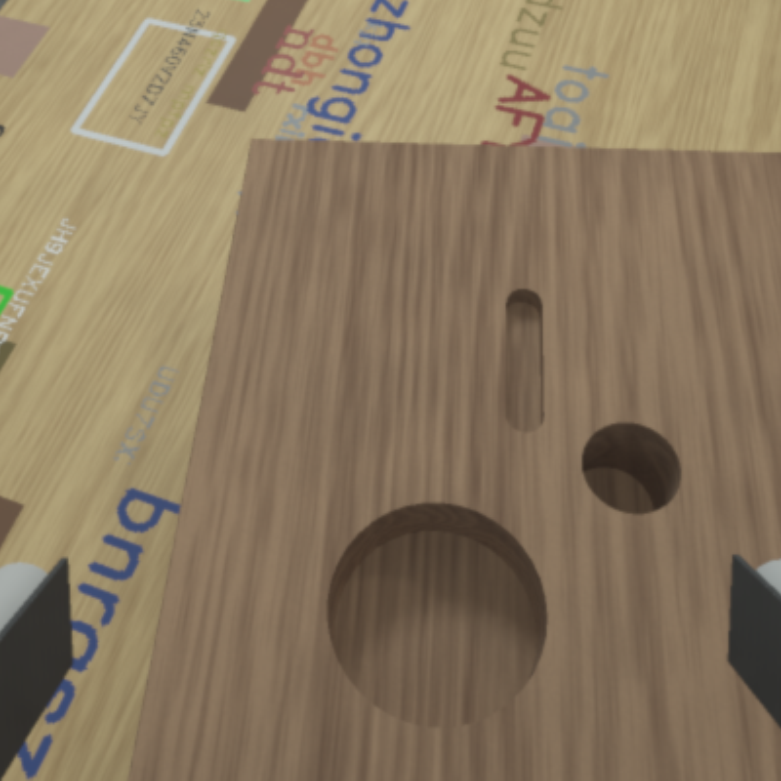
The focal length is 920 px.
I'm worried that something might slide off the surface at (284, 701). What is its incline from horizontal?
0°

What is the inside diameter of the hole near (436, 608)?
0.04 m

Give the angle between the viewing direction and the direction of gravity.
26°

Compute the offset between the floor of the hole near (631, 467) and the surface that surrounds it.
0.02 m

